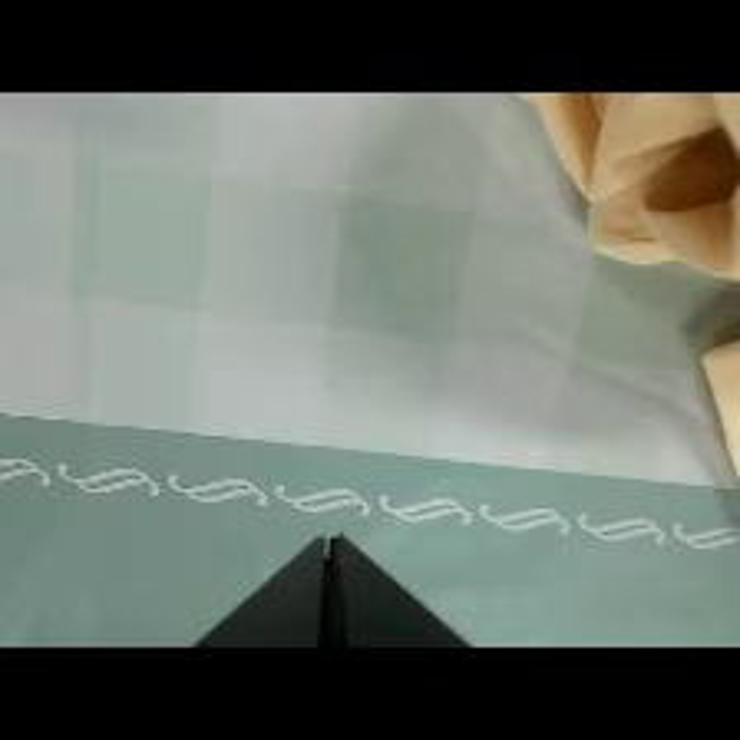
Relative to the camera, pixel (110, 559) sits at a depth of 0.27 m.
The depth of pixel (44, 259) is 0.23 m.
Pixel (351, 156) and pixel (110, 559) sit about 0.16 m from each other.
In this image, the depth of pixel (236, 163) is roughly 0.22 m.
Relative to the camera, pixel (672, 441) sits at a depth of 0.26 m.
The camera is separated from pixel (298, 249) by 0.24 m.
